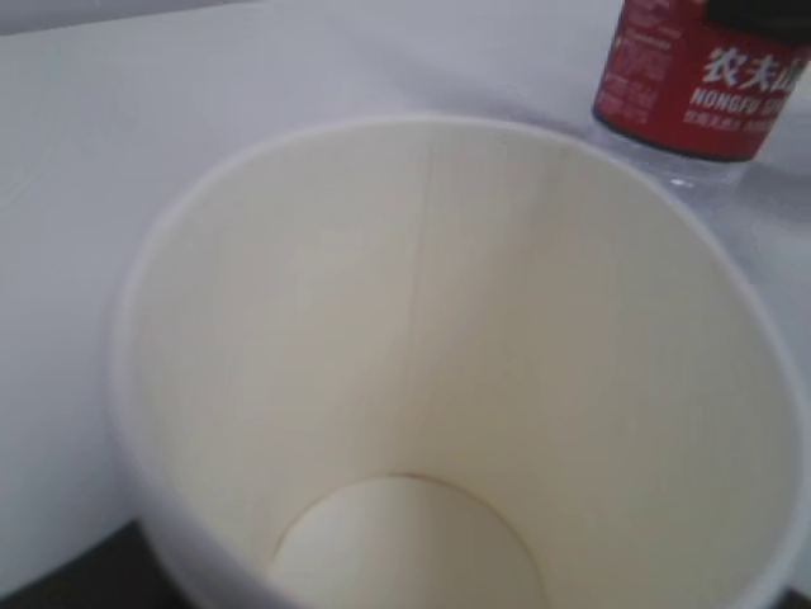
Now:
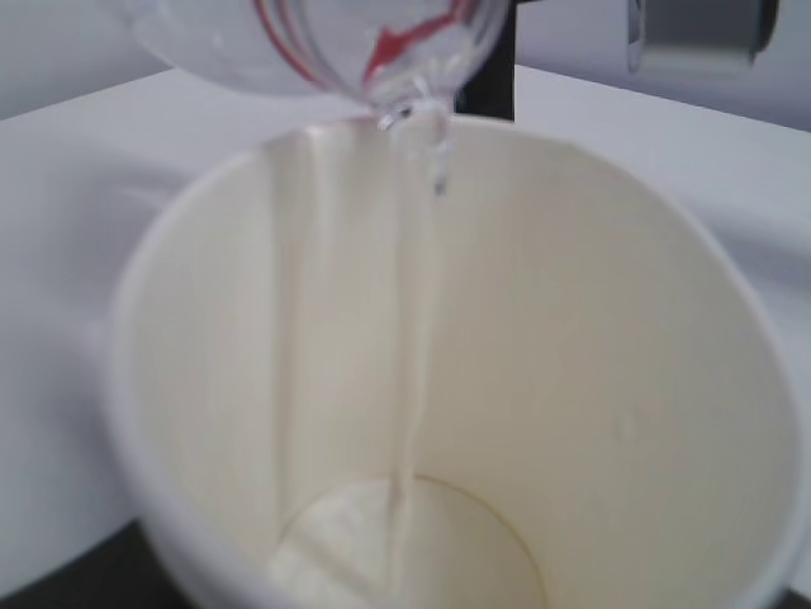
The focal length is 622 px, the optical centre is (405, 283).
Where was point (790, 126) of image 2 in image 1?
out of view
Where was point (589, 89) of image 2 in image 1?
out of view
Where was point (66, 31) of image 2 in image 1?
out of view
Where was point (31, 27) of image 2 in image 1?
out of view
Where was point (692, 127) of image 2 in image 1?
out of view
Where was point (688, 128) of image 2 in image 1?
out of view
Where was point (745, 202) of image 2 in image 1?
out of view
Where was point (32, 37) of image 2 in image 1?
out of view
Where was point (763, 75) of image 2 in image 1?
out of view
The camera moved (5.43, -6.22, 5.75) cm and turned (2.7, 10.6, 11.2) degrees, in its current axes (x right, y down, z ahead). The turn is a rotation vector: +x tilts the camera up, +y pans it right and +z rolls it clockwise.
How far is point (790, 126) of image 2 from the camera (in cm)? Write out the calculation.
Same point in image 1: out of view, so can't triangulate
Depth ≈ 53.6 cm
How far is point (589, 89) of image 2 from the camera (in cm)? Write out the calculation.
Same point in image 1: out of view, so can't triangulate
Depth ≈ 55.8 cm
